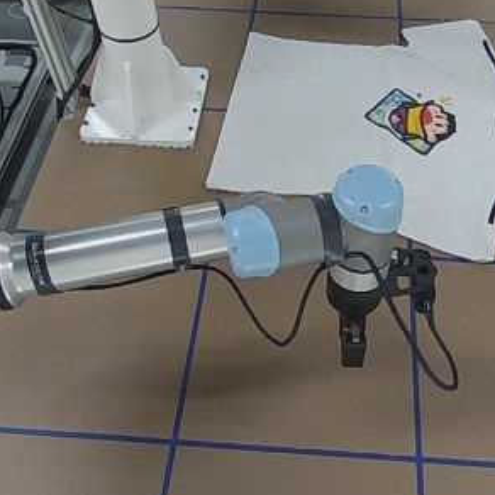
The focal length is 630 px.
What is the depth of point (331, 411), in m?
1.05
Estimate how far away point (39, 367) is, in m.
1.10
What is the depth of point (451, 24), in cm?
167.6
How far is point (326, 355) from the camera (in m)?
1.11
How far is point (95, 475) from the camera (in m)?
0.99
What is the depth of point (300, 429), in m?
1.03
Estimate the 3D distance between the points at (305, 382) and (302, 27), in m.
1.03
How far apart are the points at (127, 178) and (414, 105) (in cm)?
69.1
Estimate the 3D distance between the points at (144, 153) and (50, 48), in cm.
29.0
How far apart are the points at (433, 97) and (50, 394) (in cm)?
106.9
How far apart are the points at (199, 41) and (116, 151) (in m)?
0.43
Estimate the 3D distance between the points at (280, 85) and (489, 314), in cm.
75.2
